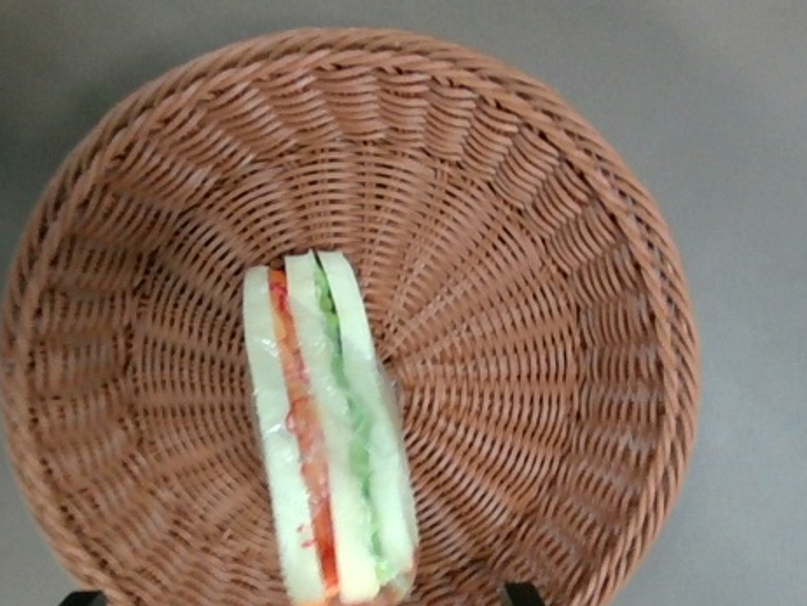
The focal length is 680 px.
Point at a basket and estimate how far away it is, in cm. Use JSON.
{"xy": [573, 166], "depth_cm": 27.0}
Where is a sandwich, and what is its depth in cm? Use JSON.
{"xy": [329, 447], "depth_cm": 25.2}
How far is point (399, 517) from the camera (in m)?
0.245
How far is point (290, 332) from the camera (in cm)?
27.9
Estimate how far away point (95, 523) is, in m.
0.307
